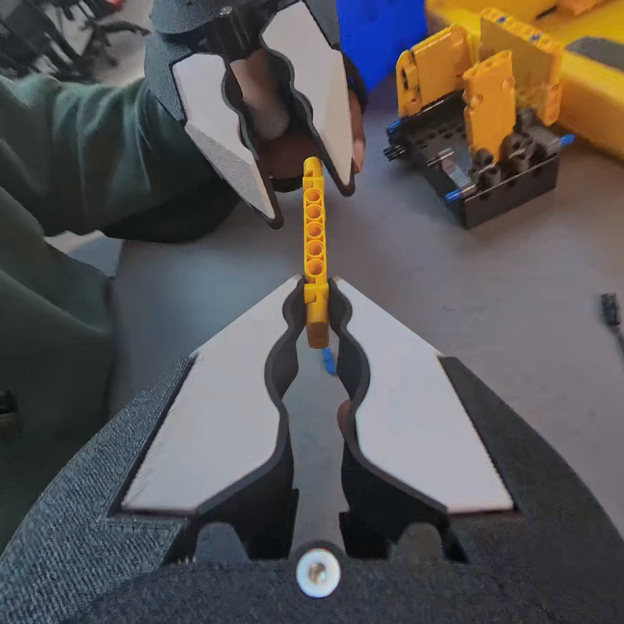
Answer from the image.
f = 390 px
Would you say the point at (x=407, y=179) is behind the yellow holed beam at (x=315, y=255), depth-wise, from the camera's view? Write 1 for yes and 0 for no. 1
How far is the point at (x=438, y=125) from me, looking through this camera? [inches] 10.5
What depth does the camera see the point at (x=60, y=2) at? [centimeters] 309.5
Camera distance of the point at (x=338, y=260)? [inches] 10.6
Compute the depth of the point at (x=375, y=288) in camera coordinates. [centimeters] 24.3
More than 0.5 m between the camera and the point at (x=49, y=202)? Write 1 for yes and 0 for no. 0
